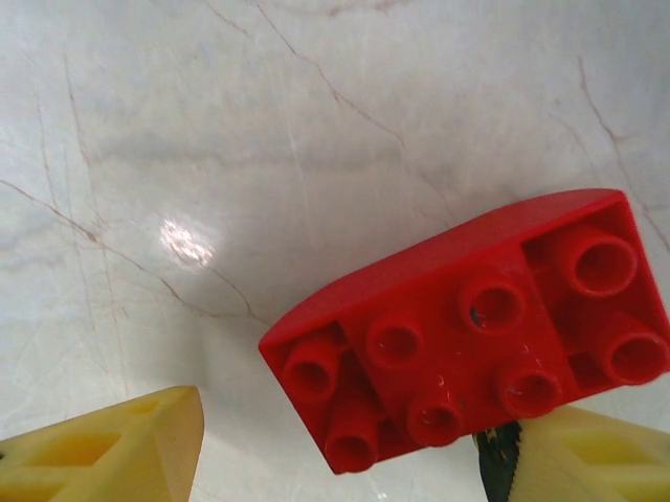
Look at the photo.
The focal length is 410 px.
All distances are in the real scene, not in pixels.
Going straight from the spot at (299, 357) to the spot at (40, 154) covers 7cm.
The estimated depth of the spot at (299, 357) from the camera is 7cm.
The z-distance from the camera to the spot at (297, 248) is 9cm.
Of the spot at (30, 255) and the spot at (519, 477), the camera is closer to the spot at (519, 477).
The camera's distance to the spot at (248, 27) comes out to 8cm.
